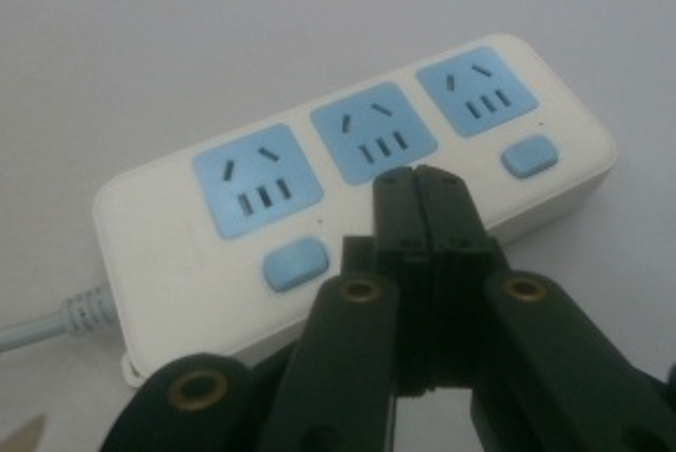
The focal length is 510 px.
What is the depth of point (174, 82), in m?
0.219
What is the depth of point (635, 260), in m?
0.181
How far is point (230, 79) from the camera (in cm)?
22.1
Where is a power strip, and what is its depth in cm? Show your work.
Position in the image: (225, 221)
Endpoints: (114, 295), (588, 113)
Size in pixels = √((588 − 114)² + (295 − 113)²) = 508 px
Real size ≈ 16.2 cm
Depth = focal length × real size / size in pixels = 510 × 16.2 / 508 = 16.3 cm
